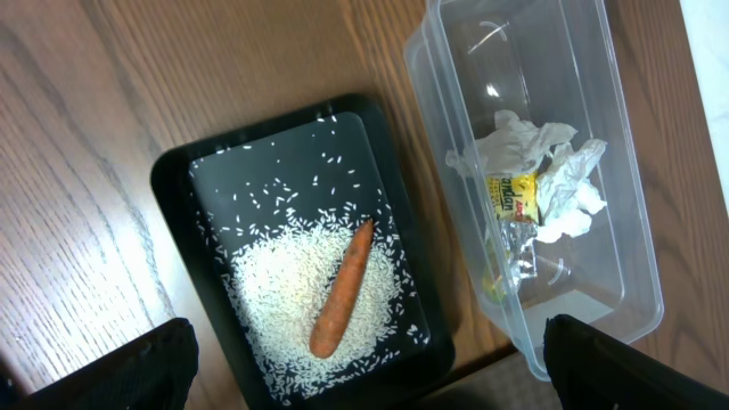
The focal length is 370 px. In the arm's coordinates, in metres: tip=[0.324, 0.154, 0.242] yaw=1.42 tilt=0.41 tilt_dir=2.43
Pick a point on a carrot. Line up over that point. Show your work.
Carrot: at (333, 320)
Spot straight below the gripper: (303, 212)
Gap right in the image ≈ 0.023 m
Gap up in the image ≈ -0.094 m
Image right, in the arm's axes = (cos(yaw), sin(yaw)) = (cos(1.42), sin(1.42)) = (0.150, 0.989)
Image up, in the arm's axes = (-sin(yaw), cos(yaw)) = (-0.989, 0.150)
Move = gap right * image right + gap up * image up = 0.023 * (0.150, 0.989) + (-0.094) * (-0.989, 0.150) = (0.096, 0.009) m
Target = tip + move = (0.324, 0.154) + (0.096, 0.009) = (0.420, 0.163) m
Length of the move = sqrt(0.096^2 + 0.009^2) = 0.096 m
Lined up already (within 0.02 m)? 0.096 >= 0.02, so no
